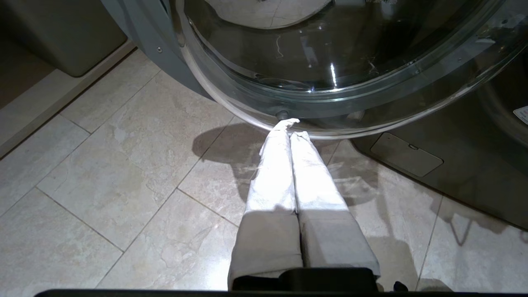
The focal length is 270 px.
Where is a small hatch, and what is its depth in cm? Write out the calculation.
Position in the image: (406, 155)
Endpoints: (375, 142), (432, 170)
Size in the image = √((432 - 375)² + (170 - 142)²) = 64 px
Actual size ≈ 16.0 cm
Depth = focal length · actual size / size in the image = 270 · 16.0 / 64 = 67.5 cm
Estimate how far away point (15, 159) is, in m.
0.788
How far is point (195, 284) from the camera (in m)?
0.642
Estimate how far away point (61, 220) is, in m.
0.710
